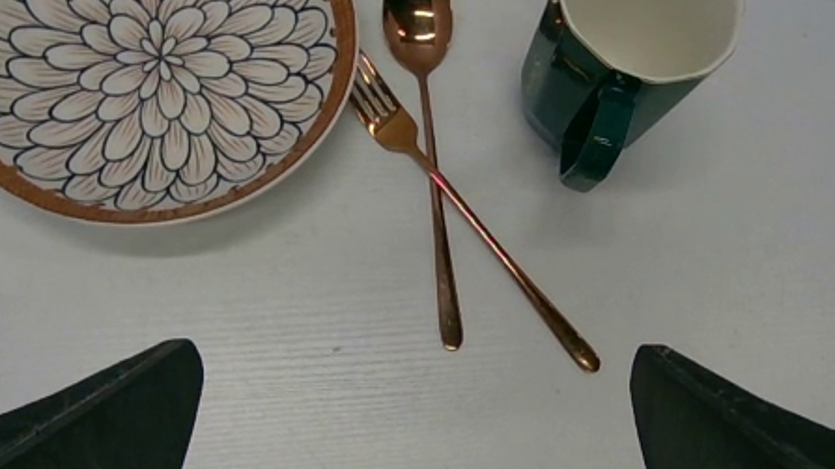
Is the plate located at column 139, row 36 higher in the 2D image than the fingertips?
yes
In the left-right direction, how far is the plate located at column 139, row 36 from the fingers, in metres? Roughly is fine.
left: 0.16 metres
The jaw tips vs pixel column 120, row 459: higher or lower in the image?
higher
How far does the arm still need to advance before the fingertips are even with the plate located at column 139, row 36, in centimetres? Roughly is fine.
about 26 centimetres
